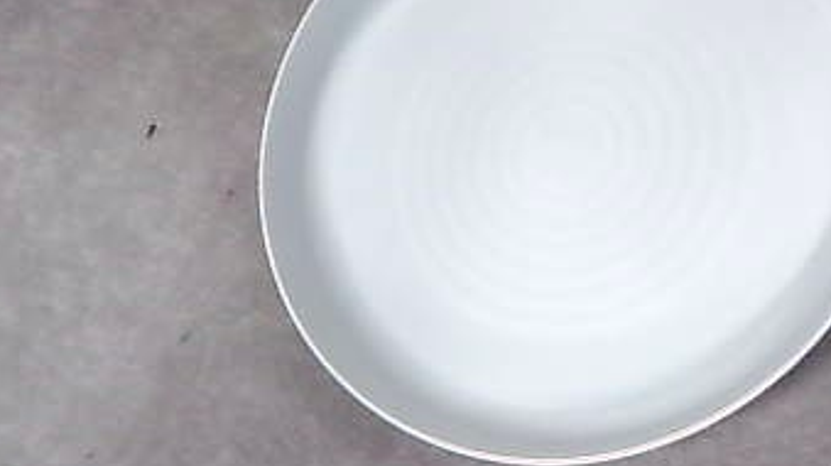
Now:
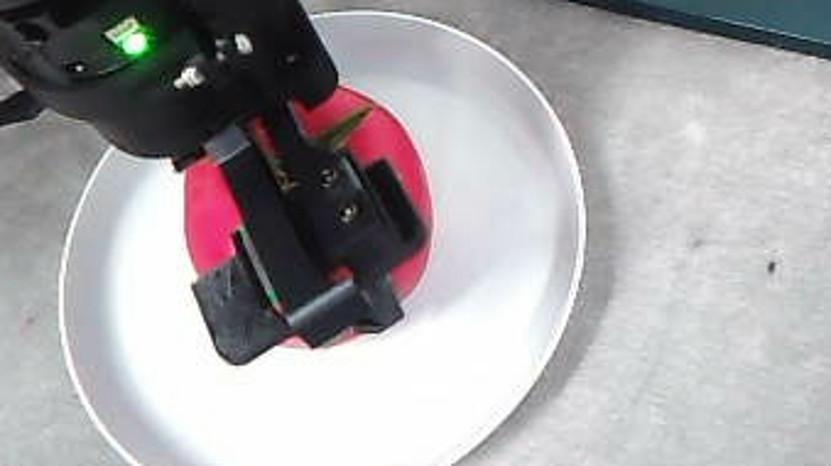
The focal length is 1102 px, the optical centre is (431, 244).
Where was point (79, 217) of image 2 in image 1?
[281, 79]
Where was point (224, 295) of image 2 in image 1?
moved
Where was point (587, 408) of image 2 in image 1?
out of view
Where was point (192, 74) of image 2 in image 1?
moved
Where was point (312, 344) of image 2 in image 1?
moved
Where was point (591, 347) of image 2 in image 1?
out of view
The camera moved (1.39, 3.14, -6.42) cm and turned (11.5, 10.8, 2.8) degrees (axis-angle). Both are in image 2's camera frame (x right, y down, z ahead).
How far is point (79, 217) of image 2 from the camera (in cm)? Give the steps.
In image 1: (281, 79)
Lens distortion: small
With the camera's turn undone = (281, 79) rotated by (-11.5, -10.8, -2.8) degrees = (60, 313)
Parallax in y = 313 - 217 = 96 px
Pixels from centre = 313 - 244 = 69 px
Depth = (focal length * move down - pixels from centre * move ahead) / parallax = (1102 * 3.14 - 69 * (-6.42)) / 96 = (3460.28 - (-442.98)) / 96 = 3903.26 / 96 = 40.7 cm
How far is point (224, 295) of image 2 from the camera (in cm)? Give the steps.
In image 1: it moved, so can't triangulate
Depth: about 30.2 cm
